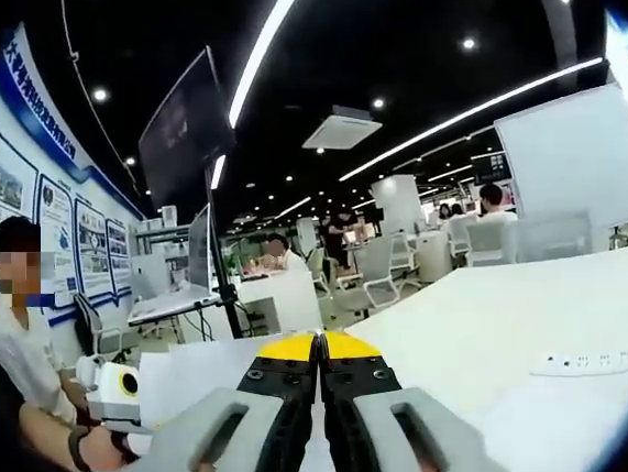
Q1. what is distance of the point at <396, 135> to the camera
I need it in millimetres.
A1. 4071 mm.

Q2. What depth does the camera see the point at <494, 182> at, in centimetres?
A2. 210.3 cm.

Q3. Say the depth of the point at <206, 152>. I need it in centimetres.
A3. 57.1 cm.

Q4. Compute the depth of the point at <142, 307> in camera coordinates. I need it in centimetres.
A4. 54.0 cm.

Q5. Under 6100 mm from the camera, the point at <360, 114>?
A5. Yes.

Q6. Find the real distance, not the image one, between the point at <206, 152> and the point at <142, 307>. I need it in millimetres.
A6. 508 mm.

